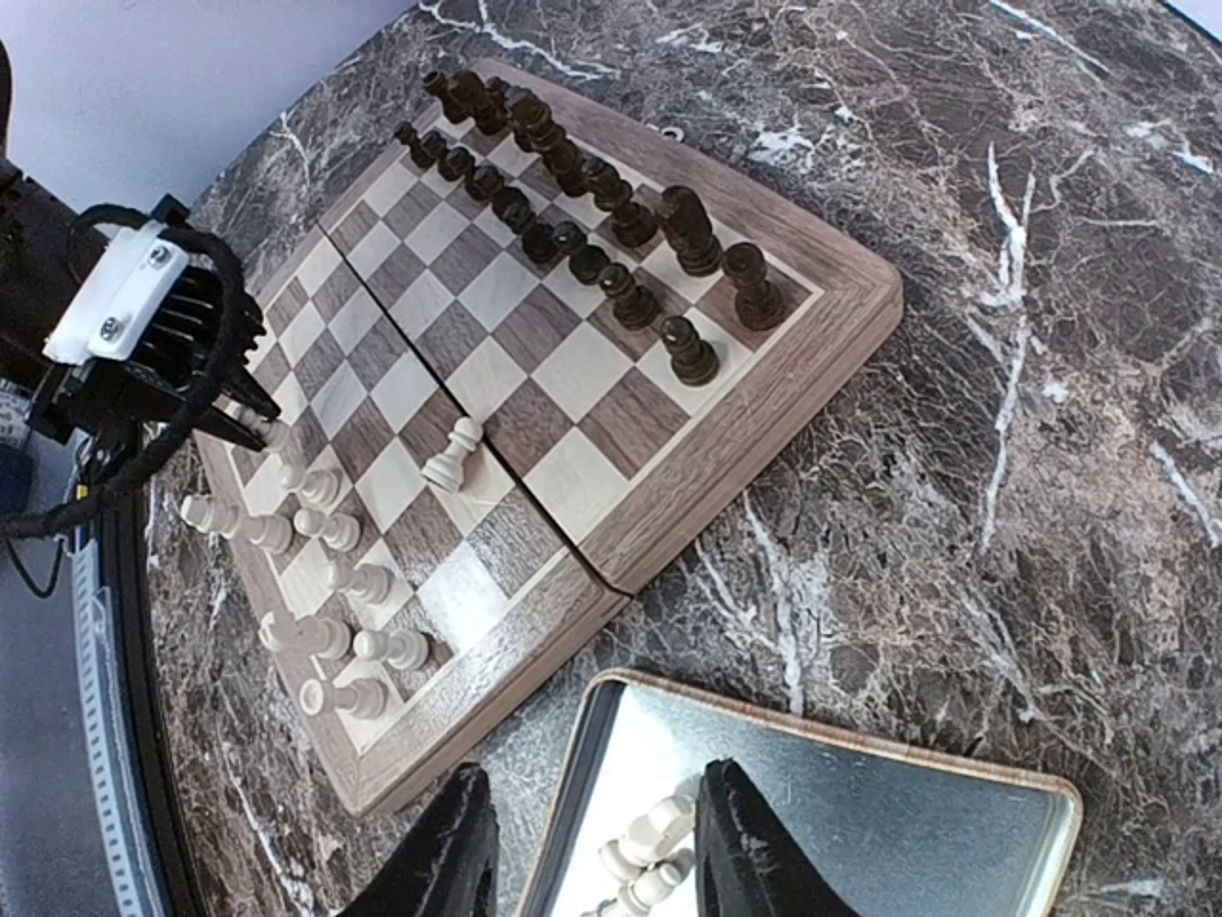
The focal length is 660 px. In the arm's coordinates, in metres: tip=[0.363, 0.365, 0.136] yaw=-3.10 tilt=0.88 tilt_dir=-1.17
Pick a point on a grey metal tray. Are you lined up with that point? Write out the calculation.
Grey metal tray: pixel (919, 841)
Spot straight below the gripper: (741, 738)
Gap right in the image ≈ 0.057 m
Gap up in the image ≈ -0.038 m
Image right, in the arm's axes = (cos(yaw), sin(yaw)) = (cos(-3.10), sin(-3.10)) = (-0.999, -0.042)
Image up, in the arm's axes = (-sin(yaw), cos(yaw)) = (0.042, -0.999)
Move = gap right × image right + gap up × image up = 0.057 × (-0.999, -0.042) + (-0.038) × (0.042, -0.999) = (-0.059, 0.036) m
New position = tip + move = (0.363, 0.365) + (-0.059, 0.036) = (0.304, 0.401) m
Distance to move = √((-0.059)² + 0.036²) = 0.069 m
Lined up (within 0.02 m)? 0.069 ≥ 0.02, so no
